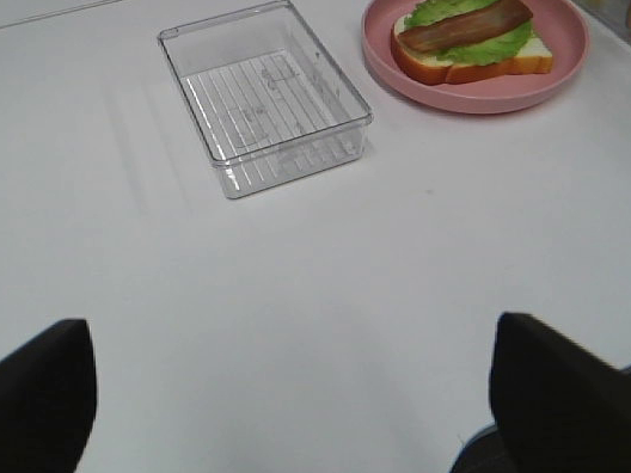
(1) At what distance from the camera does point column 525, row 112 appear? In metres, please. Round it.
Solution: The estimated depth of point column 525, row 112 from the camera is 0.53 metres.
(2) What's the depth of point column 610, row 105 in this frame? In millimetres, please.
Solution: Measured from the camera, point column 610, row 105 is 534 millimetres away.
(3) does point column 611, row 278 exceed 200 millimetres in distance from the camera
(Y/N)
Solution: Y
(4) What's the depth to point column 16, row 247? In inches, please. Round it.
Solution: The distance from the camera to point column 16, row 247 is 18 inches.
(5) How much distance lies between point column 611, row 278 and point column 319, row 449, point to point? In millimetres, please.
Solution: The actual distance between point column 611, row 278 and point column 319, row 449 is close to 234 millimetres.
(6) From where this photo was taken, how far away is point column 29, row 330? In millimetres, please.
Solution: Measured from the camera, point column 29, row 330 is 403 millimetres away.
